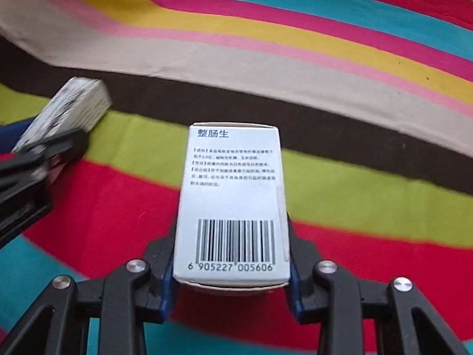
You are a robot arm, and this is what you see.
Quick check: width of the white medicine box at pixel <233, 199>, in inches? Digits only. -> 1.5
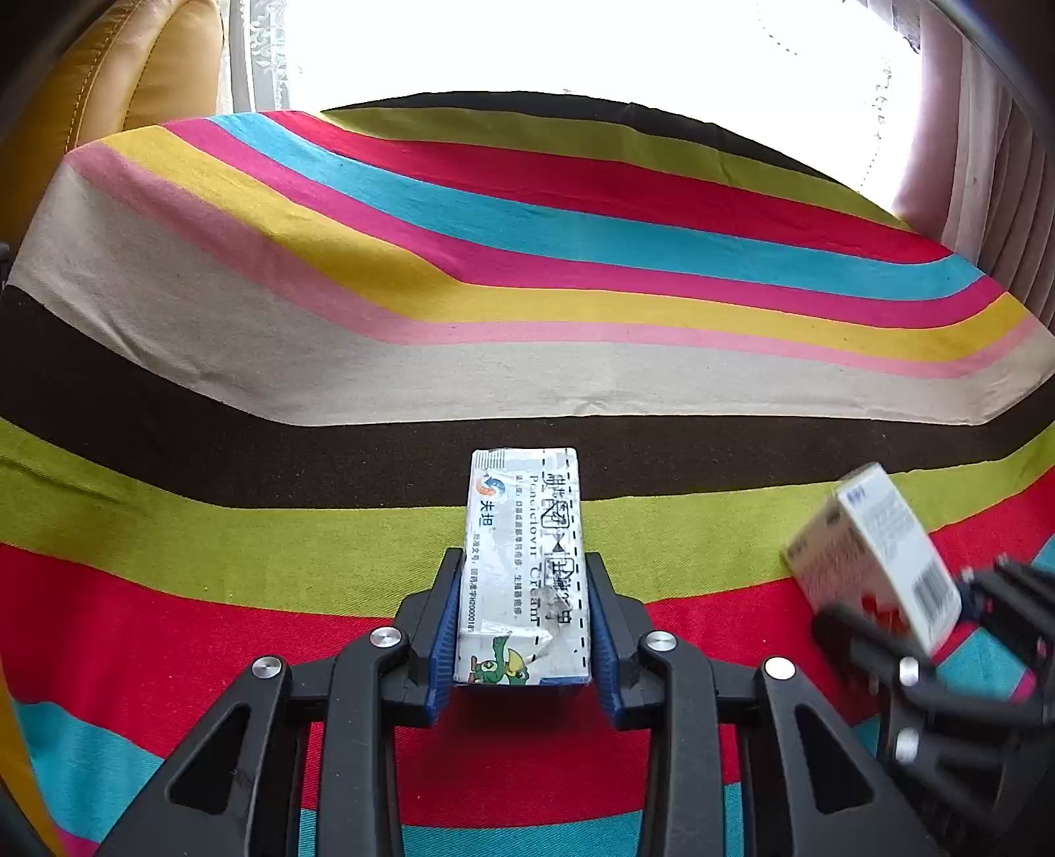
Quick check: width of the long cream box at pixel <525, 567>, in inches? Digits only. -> 1.3
